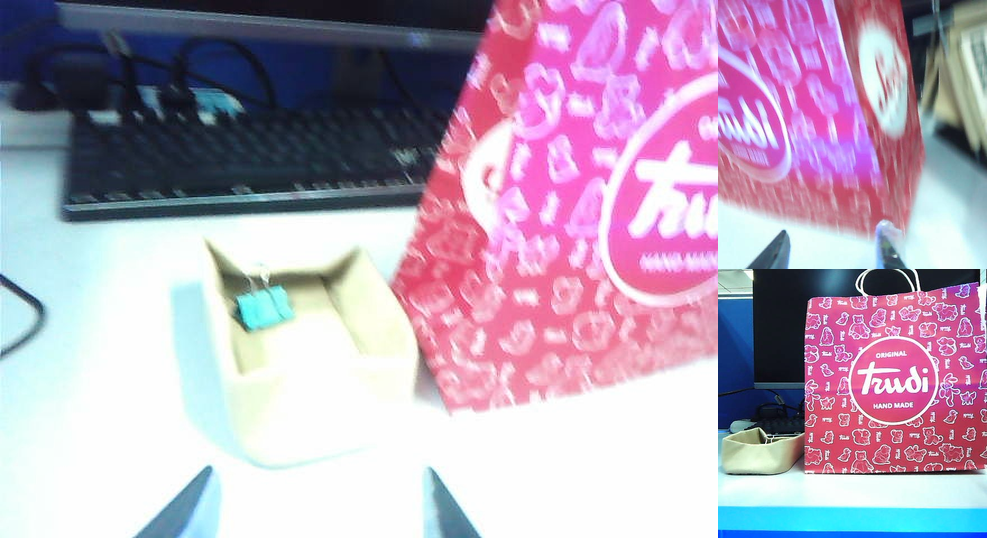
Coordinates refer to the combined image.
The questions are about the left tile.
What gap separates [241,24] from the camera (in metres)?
0.41

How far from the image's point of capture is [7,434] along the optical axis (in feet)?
0.78

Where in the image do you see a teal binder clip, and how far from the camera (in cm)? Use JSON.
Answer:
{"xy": [262, 305], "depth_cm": 31.7}

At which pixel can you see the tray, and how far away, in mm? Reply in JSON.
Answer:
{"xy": [388, 336], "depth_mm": 290}

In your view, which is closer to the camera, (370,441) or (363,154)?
(370,441)

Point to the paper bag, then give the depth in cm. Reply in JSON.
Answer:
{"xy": [585, 213], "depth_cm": 24.5}

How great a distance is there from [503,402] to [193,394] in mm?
176

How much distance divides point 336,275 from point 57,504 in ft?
0.66

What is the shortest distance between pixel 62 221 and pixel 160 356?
0.562ft

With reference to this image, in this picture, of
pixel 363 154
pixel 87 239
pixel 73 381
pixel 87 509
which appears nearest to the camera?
pixel 87 509

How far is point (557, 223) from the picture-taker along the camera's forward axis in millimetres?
242

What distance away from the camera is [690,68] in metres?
0.22

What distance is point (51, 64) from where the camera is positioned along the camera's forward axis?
466 mm

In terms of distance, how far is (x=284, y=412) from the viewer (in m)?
0.23

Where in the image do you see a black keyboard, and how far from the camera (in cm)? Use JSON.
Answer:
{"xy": [246, 158], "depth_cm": 44.5}

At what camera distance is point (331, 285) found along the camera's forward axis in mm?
355

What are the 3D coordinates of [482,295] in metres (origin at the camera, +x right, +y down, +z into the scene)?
(0.056, 0.012, 0.250)

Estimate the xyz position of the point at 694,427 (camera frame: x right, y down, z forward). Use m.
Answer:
(0.200, 0.097, 0.314)

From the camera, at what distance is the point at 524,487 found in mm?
262

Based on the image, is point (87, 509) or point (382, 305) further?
point (382, 305)
